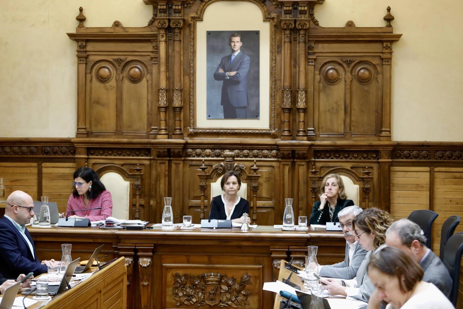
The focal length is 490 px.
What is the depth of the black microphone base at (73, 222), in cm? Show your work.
Edge pixels: (56, 223), (90, 224)
Actual size ~ 31.2 cm
Size in pixels = sqrt((90 - 56)**2 + (224 - 223)**2) = 34 px
Depth = focal length * actual size / size in pixels = 490 * 31.2 / 34 = 449.6 cm
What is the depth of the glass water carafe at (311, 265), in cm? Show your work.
Edge pixels: (312, 245), (309, 289)
Actual size ~ 26.2 cm
Size in pixels = sqrt((312 - 309)**2 + (289 - 245)**2) = 44 px
Depth = focal length * actual size / size in pixels = 490 * 26.2 / 44 = 291.8 cm
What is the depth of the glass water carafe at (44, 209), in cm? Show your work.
Edge pixels: (45, 196), (44, 225)
Actual size ~ 26.8 cm
Size in pixels = sqrt((45 - 44)**2 + (225 - 196)**2) = 29 px
Depth = focal length * actual size / size in pixels = 490 * 26.8 / 29 = 452.8 cm
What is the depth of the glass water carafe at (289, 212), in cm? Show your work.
Edge pixels: (288, 198), (288, 227)
Actual size ~ 25.7 cm
Size in pixels = 227 - 198 = 29 px
Depth = focal length * actual size / size in pixels = 490 * 25.7 / 29 = 434.2 cm
